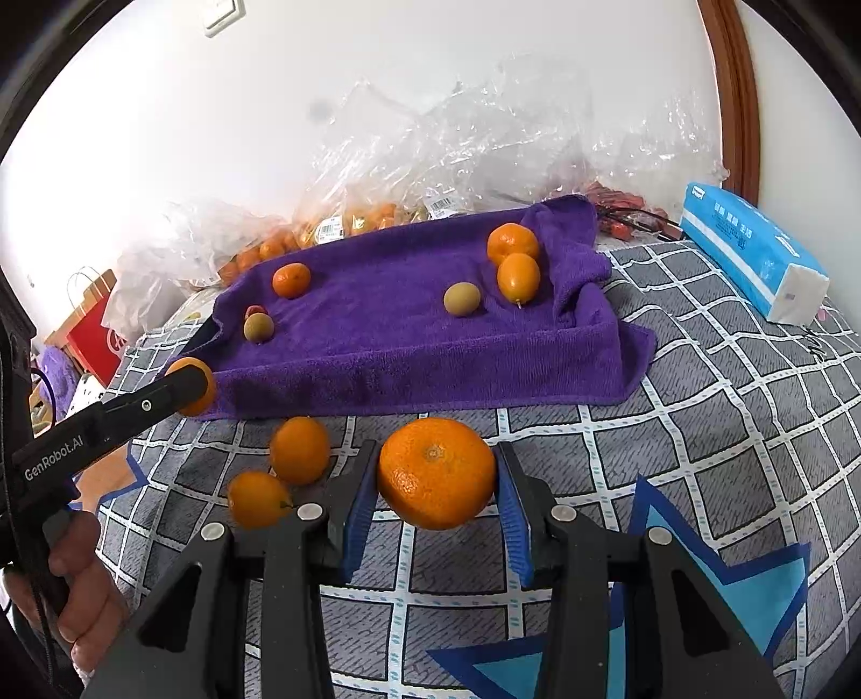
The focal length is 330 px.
depth reading for the yellow-green fruit located at column 461, row 299 (m): 0.22
distance from camera to the purple towel located at column 372, row 341 (m): 0.23
straight-line distance the purple towel located at column 372, row 341 to the yellow-green fruit located at column 461, row 299 (m): 0.07
